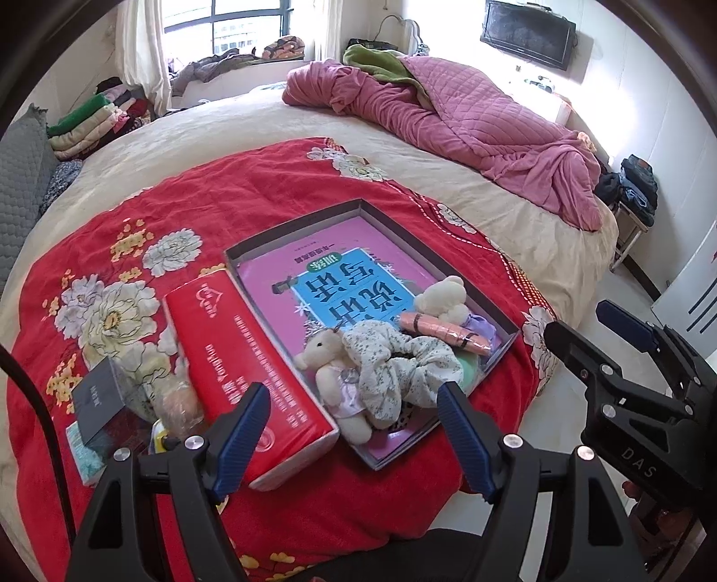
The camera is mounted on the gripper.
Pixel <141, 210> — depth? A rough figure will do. 41 centimetres.
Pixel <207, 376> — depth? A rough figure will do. 17 centimetres.
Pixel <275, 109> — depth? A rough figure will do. 88 centimetres.
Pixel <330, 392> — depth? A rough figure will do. 20 centimetres.
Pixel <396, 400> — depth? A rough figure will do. 20 centimetres.
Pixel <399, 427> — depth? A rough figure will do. 23 centimetres.
